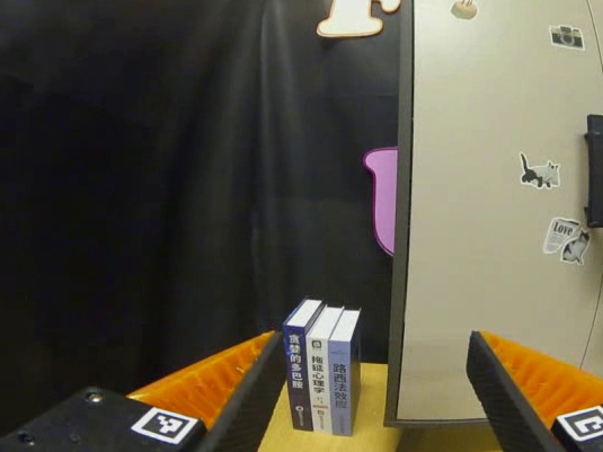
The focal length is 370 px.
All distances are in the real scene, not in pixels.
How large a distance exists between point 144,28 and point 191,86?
189mm

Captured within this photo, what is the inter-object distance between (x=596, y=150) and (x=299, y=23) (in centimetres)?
82.2

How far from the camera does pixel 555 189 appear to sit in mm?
326

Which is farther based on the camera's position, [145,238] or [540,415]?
[145,238]

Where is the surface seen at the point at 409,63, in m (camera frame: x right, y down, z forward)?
(0.117, -0.208, 0.355)

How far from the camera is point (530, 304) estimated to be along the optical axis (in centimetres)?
35.5

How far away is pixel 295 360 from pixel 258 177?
517 millimetres

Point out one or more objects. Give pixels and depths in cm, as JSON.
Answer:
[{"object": "grey double-door shoe cabinet", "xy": [489, 165], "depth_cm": 34.6}]

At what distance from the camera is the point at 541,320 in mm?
353

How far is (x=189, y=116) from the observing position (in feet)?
2.136

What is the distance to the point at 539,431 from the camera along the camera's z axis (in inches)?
2.55

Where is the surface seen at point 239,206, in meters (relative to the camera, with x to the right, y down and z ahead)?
(-0.148, -0.048, 0.847)

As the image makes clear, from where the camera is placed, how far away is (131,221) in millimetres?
535

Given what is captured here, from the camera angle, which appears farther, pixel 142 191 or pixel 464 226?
pixel 142 191

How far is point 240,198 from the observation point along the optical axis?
2.782 ft

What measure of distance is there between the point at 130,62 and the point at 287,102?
471 mm

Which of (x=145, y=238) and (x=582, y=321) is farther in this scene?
(x=145, y=238)

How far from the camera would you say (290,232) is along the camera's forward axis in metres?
0.892
